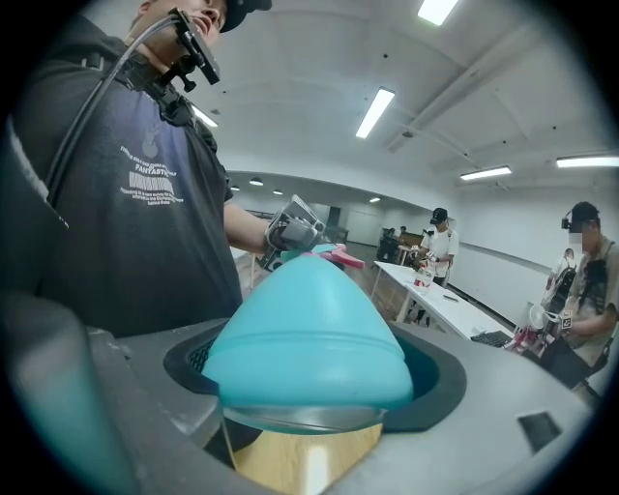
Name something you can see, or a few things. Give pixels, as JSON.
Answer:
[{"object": "pink nozzle", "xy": [339, 256]}, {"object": "teal dome", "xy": [310, 339]}]

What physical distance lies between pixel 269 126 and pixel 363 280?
6080 millimetres

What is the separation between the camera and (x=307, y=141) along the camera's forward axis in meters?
4.467

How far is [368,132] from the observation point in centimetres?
274.4

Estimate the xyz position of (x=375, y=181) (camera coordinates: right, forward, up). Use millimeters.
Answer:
(2552, 4865, 2425)

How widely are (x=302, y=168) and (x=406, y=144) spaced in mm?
3669

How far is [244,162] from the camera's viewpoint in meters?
4.930

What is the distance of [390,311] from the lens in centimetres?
273.8

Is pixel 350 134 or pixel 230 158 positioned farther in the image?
pixel 230 158

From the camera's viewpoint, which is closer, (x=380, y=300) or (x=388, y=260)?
(x=380, y=300)

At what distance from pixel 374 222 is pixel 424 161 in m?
4.134

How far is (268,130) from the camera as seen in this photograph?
4.286m

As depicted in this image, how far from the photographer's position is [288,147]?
4611 mm

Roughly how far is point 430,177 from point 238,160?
756.8cm

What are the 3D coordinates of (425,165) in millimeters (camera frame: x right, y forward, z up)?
(4516, 4280, 3097)

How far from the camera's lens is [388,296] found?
3.461 metres

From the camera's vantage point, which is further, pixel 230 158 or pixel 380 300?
pixel 230 158

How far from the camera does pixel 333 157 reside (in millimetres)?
4658
